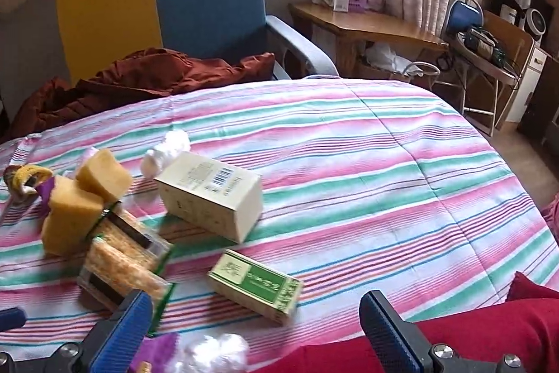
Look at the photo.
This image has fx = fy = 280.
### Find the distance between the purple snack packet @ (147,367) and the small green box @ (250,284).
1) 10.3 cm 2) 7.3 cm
1) 10.3 cm

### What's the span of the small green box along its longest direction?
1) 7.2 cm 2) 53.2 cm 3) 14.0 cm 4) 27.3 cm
1) 7.2 cm

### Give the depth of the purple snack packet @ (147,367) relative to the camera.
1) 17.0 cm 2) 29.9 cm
1) 17.0 cm

